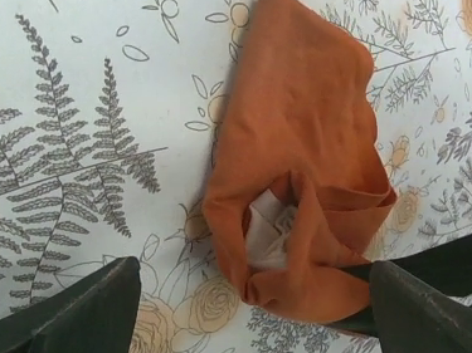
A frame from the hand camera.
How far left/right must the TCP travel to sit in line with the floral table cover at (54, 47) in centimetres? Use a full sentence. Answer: To be in line with the floral table cover at (54, 47), the fingertips should slide 6 centimetres to the left.
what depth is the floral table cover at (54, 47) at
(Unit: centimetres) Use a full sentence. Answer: From the lens, the floral table cover at (54, 47) is about 15 centimetres away.
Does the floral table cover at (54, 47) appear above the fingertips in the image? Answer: Yes.
